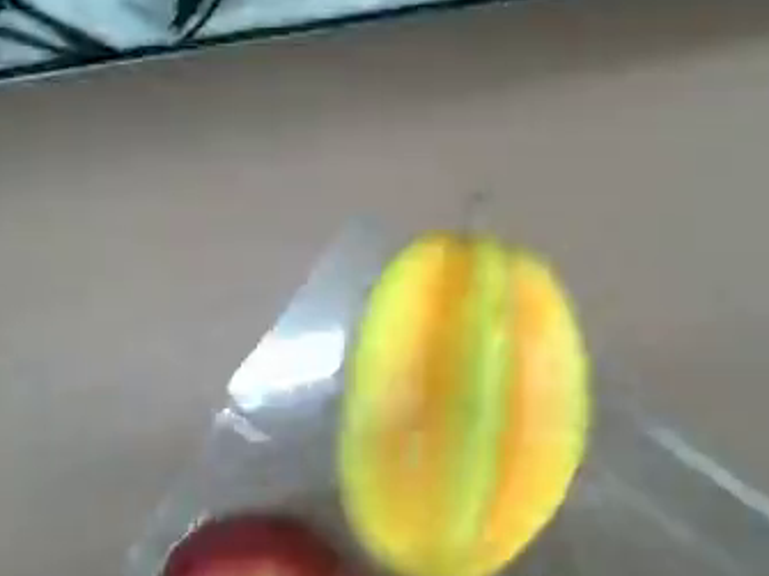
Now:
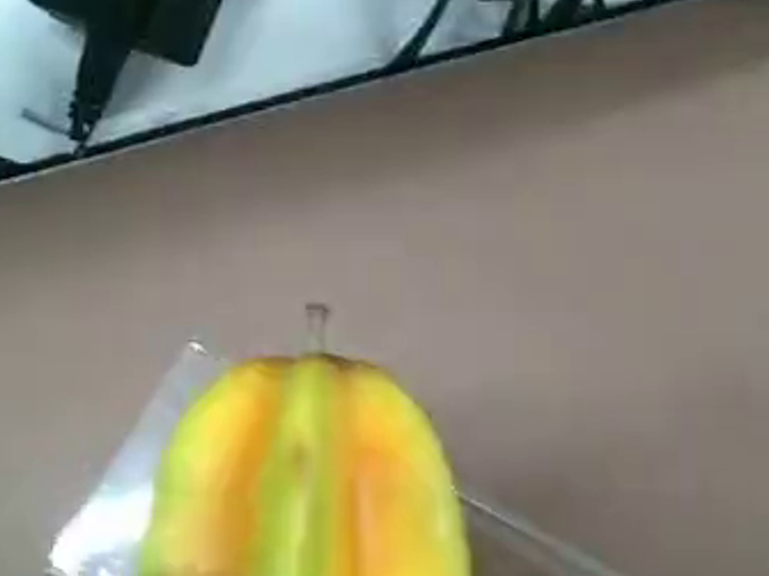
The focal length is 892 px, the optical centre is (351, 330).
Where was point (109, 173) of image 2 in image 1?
[214, 66]
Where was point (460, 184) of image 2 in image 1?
[519, 111]
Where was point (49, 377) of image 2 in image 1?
[145, 245]
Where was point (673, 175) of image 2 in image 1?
[699, 123]
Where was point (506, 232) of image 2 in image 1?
[555, 157]
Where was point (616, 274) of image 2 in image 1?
[643, 202]
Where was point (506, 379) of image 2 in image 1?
hidden
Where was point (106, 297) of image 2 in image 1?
[201, 178]
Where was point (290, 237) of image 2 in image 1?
[368, 142]
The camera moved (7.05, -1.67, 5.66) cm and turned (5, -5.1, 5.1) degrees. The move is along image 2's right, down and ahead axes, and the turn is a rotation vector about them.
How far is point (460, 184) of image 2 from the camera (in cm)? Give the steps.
Same point in image 1: (519, 111)
Lens distortion: small
Without the rotation = (519, 111) rotated by (-5, 5.1, -5.1) degrees = (582, 171)
Parallax in x = 582 - 460 = 122 px
Pixels from centre = 582 - 351 = 231 px
Depth = (focal length * move right - pixels from centre * move ahead) / parallax = (892 * 7.05 - 231 * 5.66) / 122 = (6288.6 - 1307.46) / 122 = 4981.14 / 122 = 40.8 cm
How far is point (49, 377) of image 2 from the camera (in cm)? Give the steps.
Same point in image 1: (145, 245)
Lens distortion: small
Without the rotation = (145, 245) rotated by (-5, 5.1, -5.1) degrees = (225, 339)
Parallax in x = 225 - 49 = 176 px
Pixels from centre = 225 - 351 = -126 px
Depth = (focal length * move right - pixels from centre * move ahead) / parallax = (892 * 7.05 - (-126) * 5.66) / 176 = (6288.6 - (-713.16)) / 176 = 7001.76 / 176 = 39.8 cm
